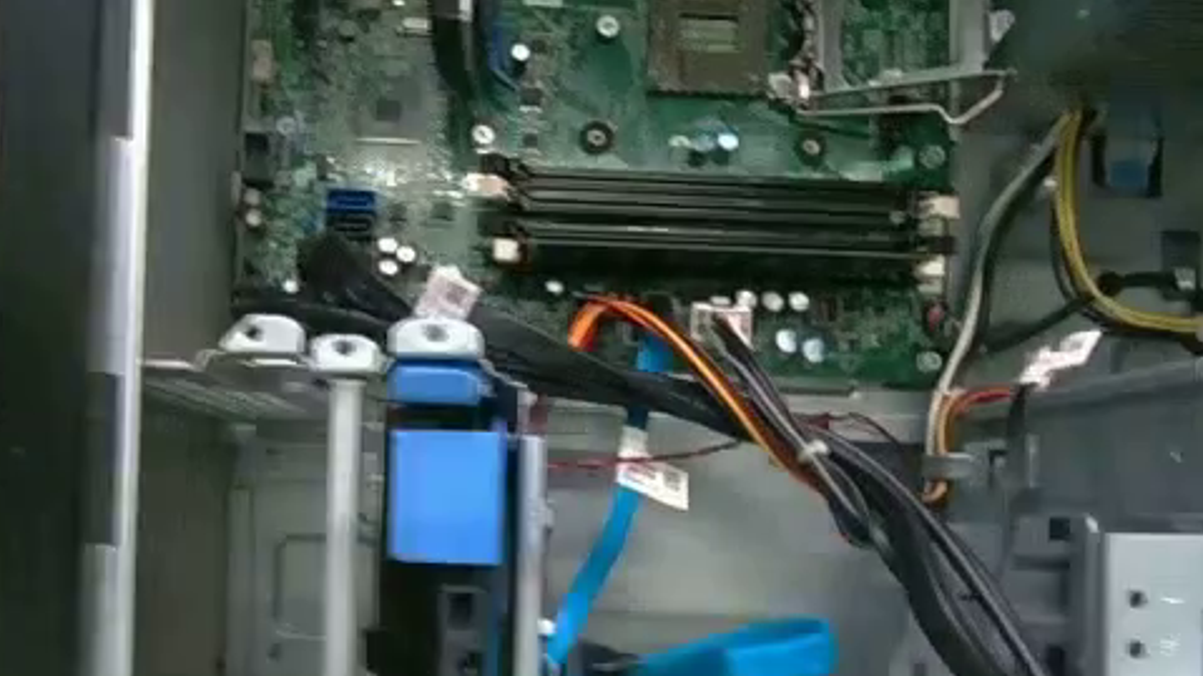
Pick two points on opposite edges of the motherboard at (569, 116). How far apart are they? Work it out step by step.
Real span ~ 24.4 cm
Edges: (245, 106), (955, 130)
Apparent span = sqrt((955 - 245)**2 + (130 - 106)**2) = 710 px
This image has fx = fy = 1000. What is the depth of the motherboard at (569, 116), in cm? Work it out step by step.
Distance from the camera = focal length * real span / apparent span = 1000 * 24.4 / 710 = 34.4 cm
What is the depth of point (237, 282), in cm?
33.0
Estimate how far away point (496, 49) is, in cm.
34.1
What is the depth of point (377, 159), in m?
0.338
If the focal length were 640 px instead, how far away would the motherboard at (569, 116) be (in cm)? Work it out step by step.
Distance from the camera = focal length * real span / apparent span = 640 * 24.4 / 710 = 22.0 cm
